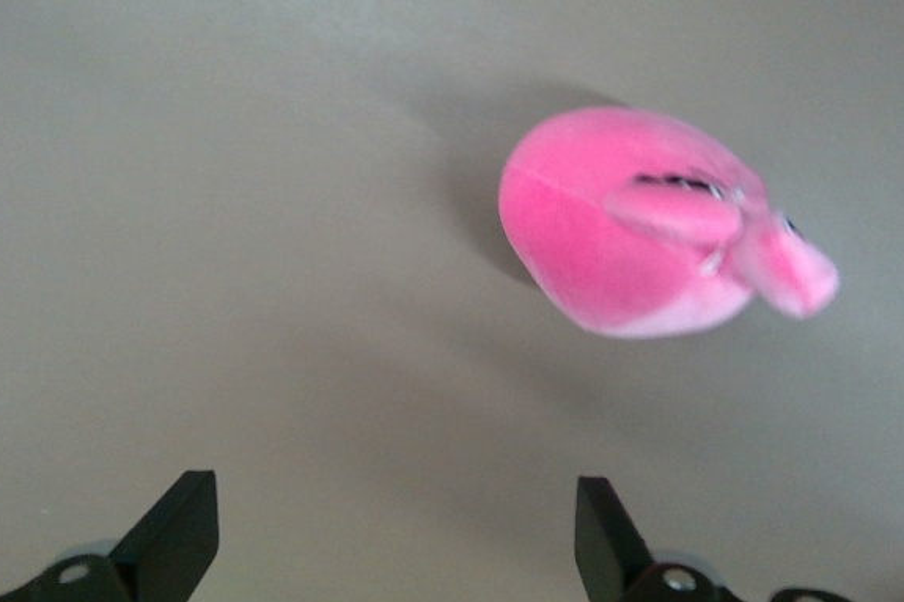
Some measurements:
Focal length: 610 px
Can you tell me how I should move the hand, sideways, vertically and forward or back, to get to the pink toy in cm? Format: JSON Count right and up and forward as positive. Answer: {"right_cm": 11.6, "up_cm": 8.0, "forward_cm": 16.1}
